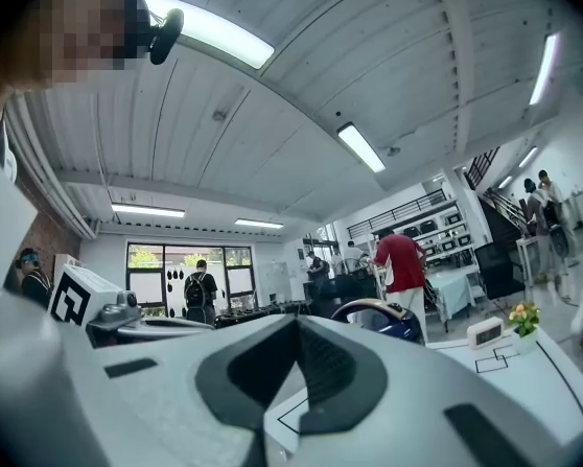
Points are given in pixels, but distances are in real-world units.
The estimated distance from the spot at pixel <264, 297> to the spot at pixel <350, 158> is 165.8 in.
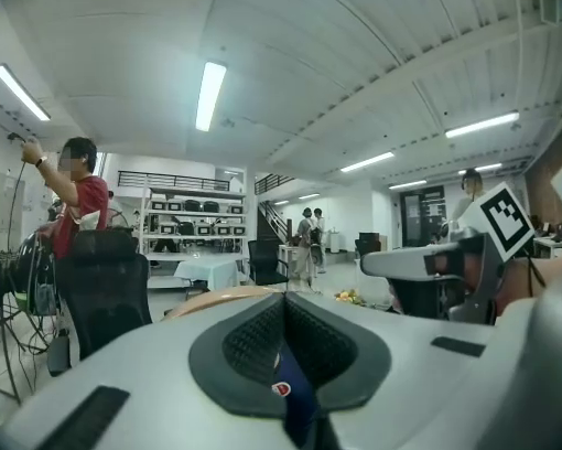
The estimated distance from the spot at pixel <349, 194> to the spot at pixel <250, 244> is 153.1 in.
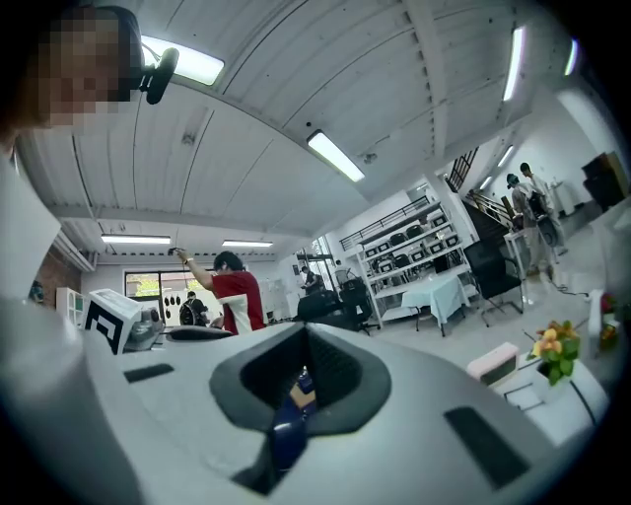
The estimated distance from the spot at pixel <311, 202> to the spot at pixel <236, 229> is 62.4 in.
